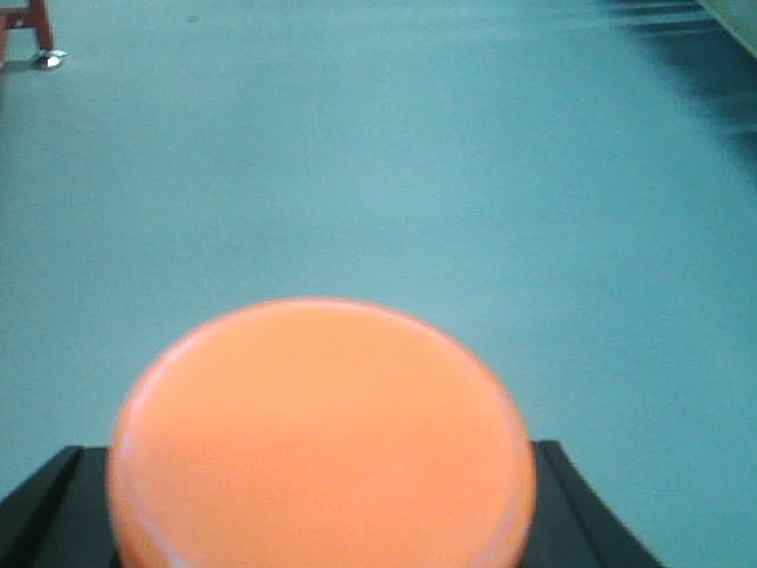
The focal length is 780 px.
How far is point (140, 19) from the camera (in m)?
2.190
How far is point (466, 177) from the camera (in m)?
1.791
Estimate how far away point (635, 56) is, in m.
2.189
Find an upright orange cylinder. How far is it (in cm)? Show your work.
Position in the image: (322, 447)
Opposite edges: (108, 492), (535, 492)
Size in the image = 535 - 108 = 427 px
Real size ≈ 5.2 cm
Distance = focal length × real size / size in the image = 780 × 5.2 / 427 = 9.5 cm
